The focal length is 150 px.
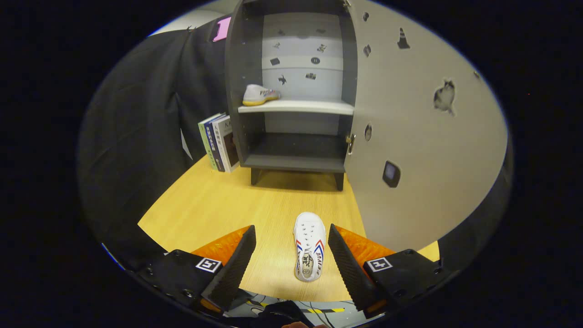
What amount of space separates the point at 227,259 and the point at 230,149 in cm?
57.8

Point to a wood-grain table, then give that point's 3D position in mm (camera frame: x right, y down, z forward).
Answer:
(214, 205), at (-292, 146, 469)

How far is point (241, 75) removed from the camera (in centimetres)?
34.7

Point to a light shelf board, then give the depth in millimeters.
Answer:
[309,106], 348 millimeters

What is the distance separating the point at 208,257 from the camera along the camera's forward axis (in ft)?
0.24

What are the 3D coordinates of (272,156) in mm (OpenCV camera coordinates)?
(-81, -57, 524)

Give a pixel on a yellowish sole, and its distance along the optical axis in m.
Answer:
(254, 103), 0.376 m

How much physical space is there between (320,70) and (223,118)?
0.46 metres

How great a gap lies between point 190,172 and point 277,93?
0.61 m

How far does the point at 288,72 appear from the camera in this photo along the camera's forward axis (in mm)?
511

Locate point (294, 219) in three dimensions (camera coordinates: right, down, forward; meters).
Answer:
(-0.003, 0.171, 0.428)

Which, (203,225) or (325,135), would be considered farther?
(325,135)

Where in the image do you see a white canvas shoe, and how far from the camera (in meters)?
(309, 246), 0.311 meters

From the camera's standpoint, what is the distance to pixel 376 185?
24.4cm

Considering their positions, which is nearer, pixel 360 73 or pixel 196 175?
pixel 360 73

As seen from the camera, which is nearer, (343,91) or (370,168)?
(370,168)

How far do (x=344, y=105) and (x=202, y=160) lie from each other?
2.536 ft

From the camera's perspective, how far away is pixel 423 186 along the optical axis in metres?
0.12

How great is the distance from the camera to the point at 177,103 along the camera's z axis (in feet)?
1.98

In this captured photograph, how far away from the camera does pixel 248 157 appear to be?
518 millimetres

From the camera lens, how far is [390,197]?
0.20m
